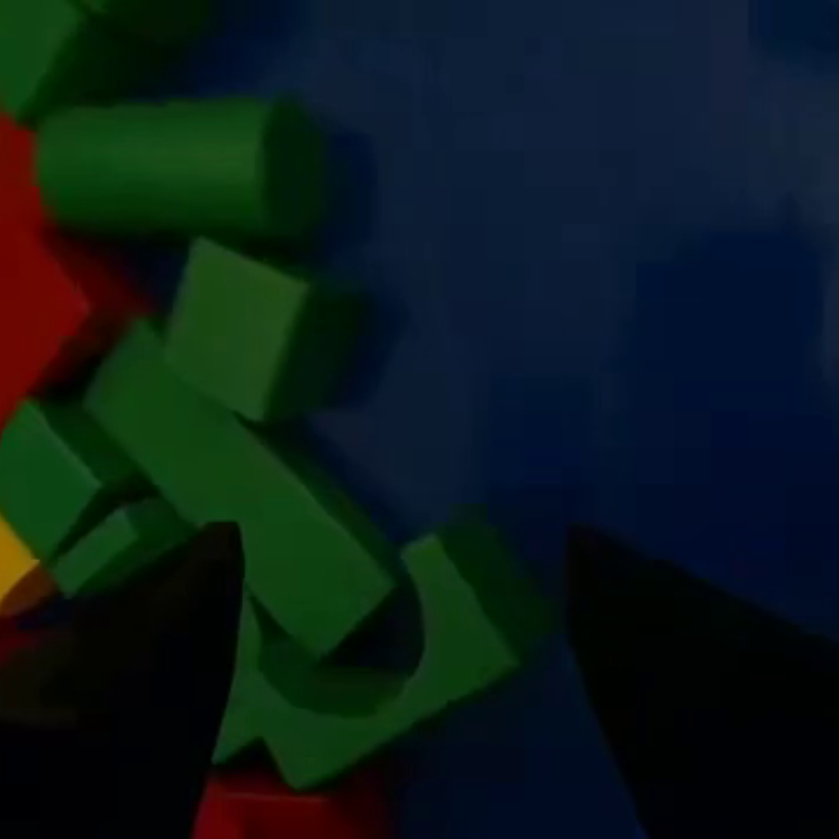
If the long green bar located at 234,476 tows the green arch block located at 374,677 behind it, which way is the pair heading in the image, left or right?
left
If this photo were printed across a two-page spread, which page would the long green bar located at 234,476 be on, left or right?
left
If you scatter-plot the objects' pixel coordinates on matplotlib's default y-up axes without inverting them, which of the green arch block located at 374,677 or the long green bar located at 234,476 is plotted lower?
the long green bar
